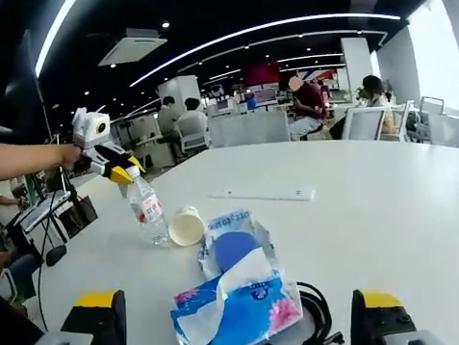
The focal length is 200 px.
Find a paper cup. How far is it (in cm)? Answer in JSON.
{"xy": [184, 225], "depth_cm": 40.3}
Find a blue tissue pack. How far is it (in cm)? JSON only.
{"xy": [236, 316], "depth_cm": 20.0}
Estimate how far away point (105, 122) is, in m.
0.327
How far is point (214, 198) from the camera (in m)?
0.599
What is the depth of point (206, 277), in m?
0.316
